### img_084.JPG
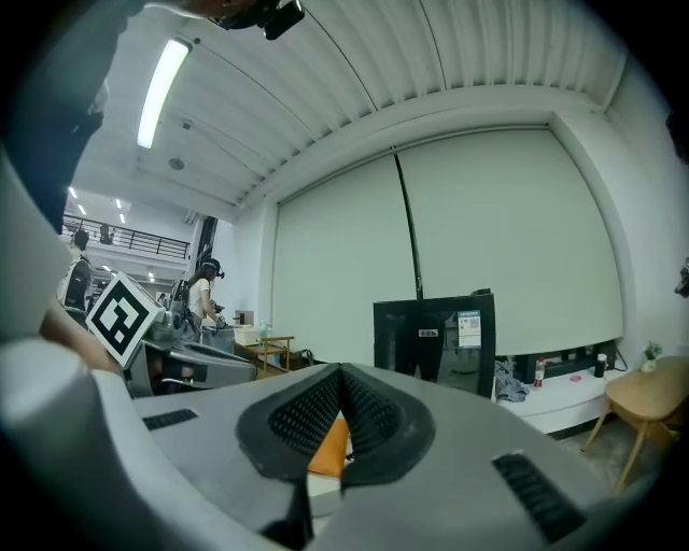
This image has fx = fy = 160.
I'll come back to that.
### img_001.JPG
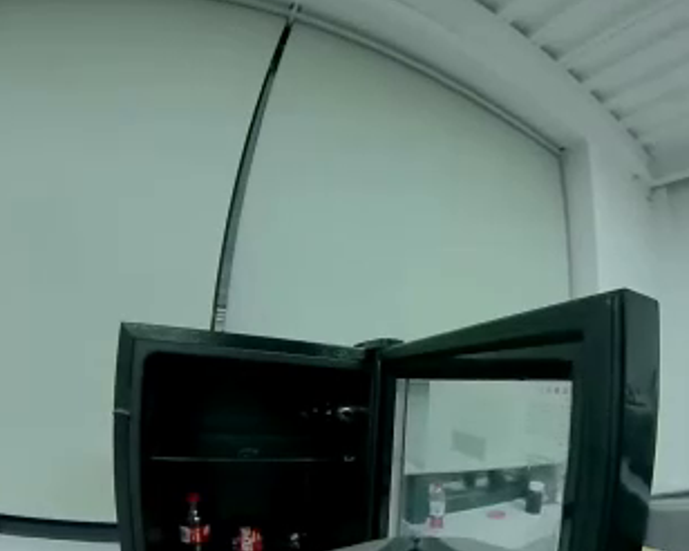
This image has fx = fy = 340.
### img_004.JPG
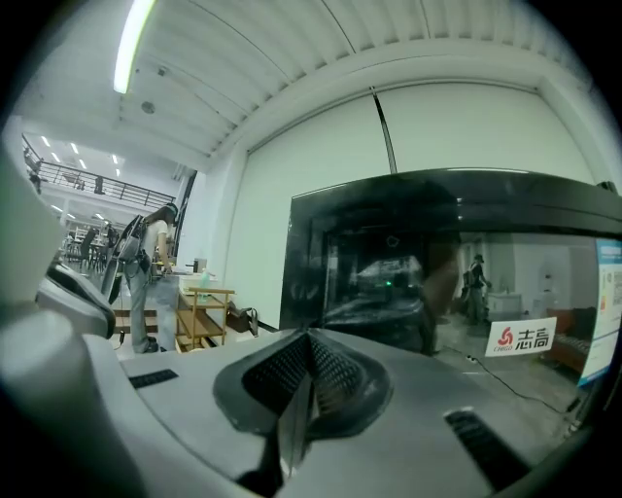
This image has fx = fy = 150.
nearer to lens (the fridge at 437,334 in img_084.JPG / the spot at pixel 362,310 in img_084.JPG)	fridge at 437,334 in img_084.JPG
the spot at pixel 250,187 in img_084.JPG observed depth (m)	2.07
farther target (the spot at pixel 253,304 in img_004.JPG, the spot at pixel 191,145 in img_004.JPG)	spot at pixel 191,145 in img_004.JPG
